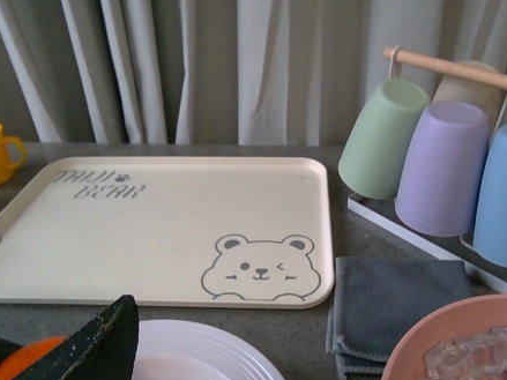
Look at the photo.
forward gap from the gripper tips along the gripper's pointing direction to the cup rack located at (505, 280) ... 26.1 centimeters
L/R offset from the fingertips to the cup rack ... right: 19.1 centimeters
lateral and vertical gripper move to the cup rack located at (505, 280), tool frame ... right: 19.1 centimeters, then down: 20.2 centimeters
